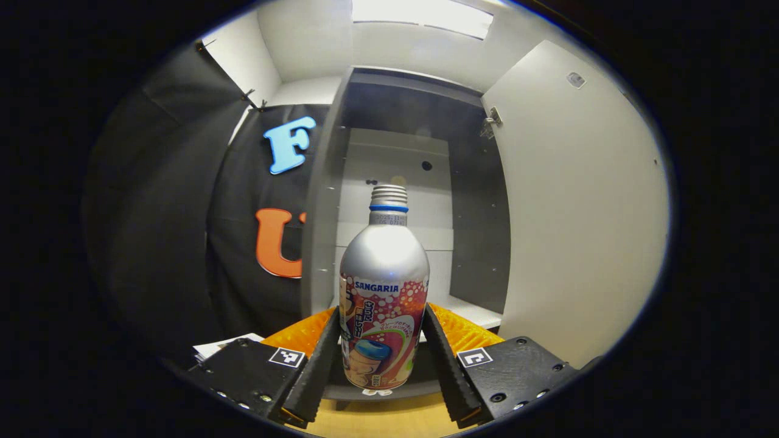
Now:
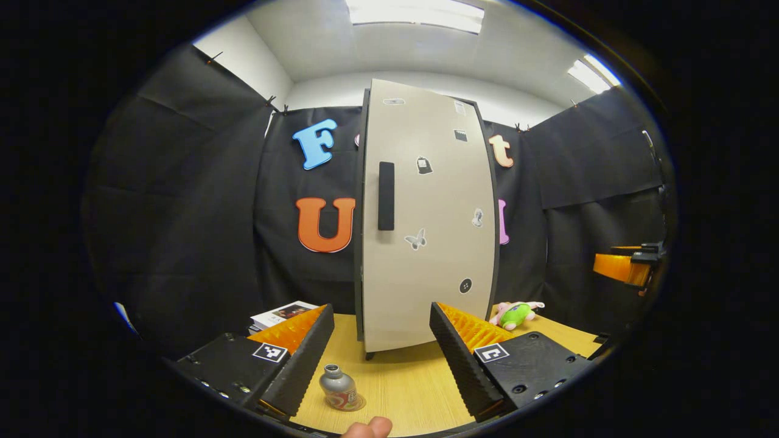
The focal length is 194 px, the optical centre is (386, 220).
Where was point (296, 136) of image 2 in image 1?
[267, 134]
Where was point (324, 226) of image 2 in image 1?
[287, 245]
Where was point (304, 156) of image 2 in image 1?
[273, 158]
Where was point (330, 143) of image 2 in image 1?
[304, 144]
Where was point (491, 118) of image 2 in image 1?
hidden
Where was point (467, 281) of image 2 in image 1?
hidden
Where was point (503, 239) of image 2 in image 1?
hidden
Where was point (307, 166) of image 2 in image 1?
[274, 170]
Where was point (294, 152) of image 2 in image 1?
[263, 152]
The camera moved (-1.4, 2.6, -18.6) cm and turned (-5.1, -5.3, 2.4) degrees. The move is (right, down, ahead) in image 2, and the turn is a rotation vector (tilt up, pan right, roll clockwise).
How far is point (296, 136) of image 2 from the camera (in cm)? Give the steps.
In image 1: (267, 134)
Lens distortion: too large to triangulate
Estimated depth ≈ 92.7 cm
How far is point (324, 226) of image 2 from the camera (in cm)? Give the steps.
In image 1: (287, 245)
Lens distortion: too large to triangulate
Estimated depth ≈ 84.6 cm
